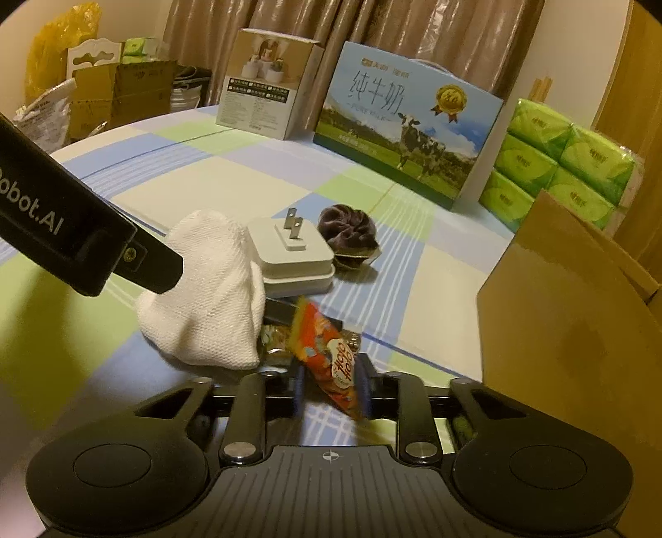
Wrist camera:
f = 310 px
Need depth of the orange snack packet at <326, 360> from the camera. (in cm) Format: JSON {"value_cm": 12.9}
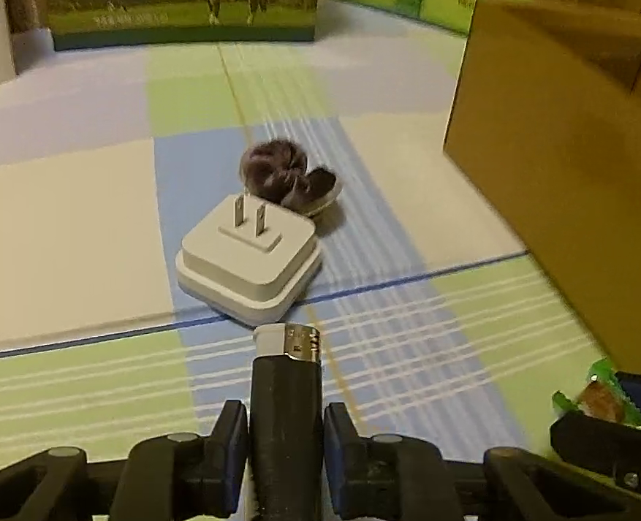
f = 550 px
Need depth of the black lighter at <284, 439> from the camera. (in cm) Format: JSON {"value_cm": 12.9}
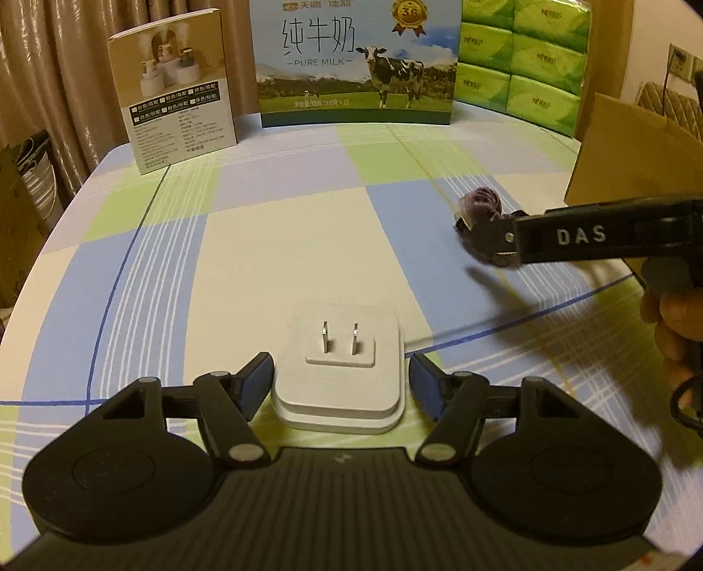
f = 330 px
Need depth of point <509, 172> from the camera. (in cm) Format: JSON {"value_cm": 32.3}
